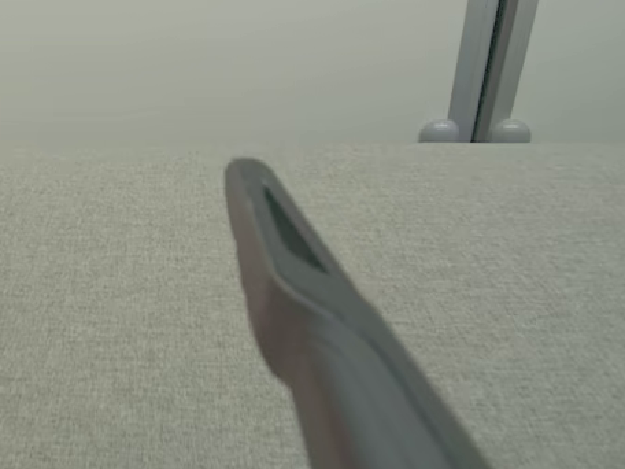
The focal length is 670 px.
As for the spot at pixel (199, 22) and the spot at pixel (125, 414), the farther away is the spot at pixel (199, 22).
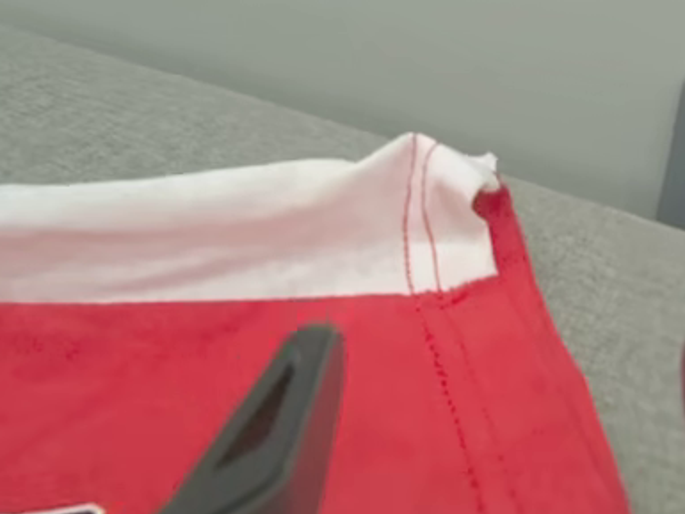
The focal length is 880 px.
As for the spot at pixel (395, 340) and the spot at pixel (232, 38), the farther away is the spot at pixel (232, 38).
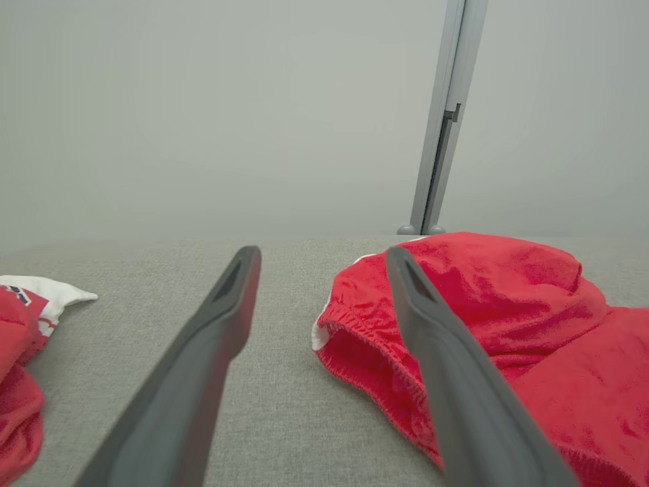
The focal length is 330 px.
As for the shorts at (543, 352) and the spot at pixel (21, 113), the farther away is the spot at pixel (21, 113).
